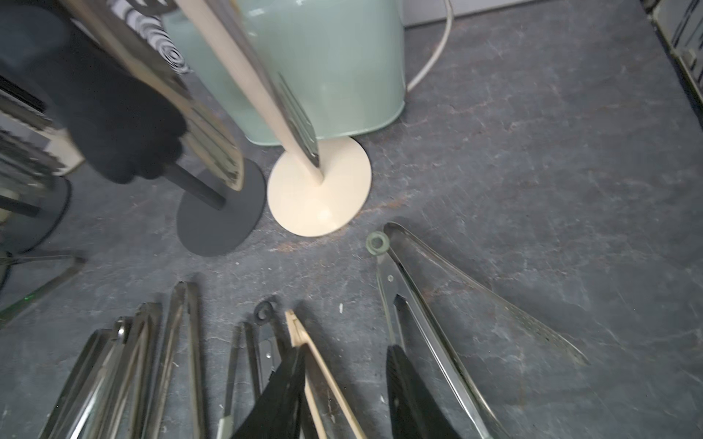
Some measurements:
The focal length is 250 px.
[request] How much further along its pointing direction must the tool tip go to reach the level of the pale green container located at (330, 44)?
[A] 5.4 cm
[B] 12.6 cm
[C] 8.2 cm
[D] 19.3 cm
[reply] [D] 19.3 cm
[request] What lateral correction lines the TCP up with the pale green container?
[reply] Left by 1.4 cm
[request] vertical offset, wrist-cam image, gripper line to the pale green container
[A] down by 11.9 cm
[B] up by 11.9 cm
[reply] [B] up by 11.9 cm
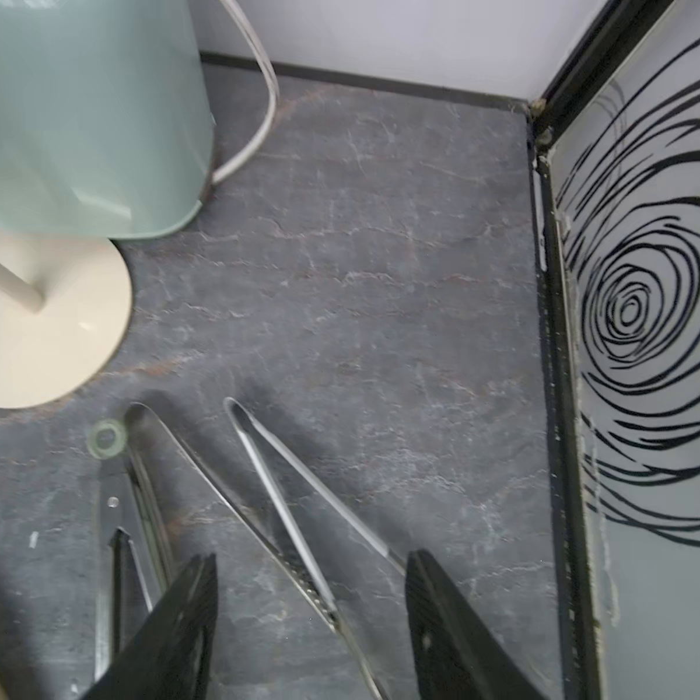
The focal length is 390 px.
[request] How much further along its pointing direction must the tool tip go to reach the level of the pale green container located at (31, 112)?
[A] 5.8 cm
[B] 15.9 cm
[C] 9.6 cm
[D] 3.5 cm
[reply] [B] 15.9 cm
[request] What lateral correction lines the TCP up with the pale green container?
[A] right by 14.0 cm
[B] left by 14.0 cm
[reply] [B] left by 14.0 cm
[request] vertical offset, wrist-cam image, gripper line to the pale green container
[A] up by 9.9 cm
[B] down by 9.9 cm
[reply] [A] up by 9.9 cm
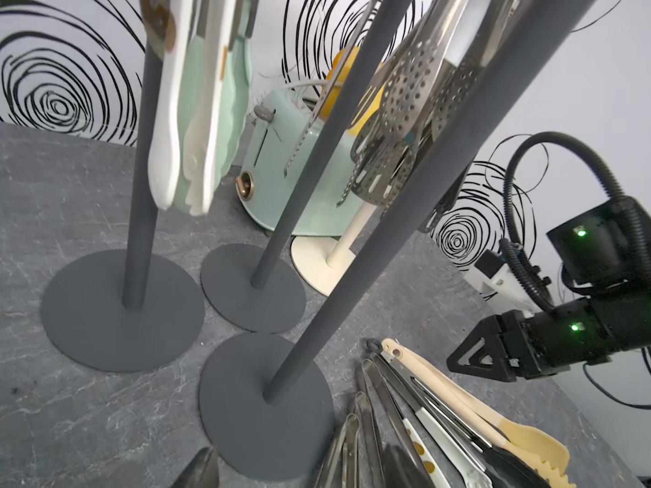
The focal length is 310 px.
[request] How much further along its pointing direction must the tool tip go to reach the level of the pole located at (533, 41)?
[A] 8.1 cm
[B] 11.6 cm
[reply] [A] 8.1 cm
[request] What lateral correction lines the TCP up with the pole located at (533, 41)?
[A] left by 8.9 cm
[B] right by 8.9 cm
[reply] [B] right by 8.9 cm
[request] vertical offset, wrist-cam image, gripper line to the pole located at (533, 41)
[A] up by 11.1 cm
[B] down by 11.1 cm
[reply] [A] up by 11.1 cm
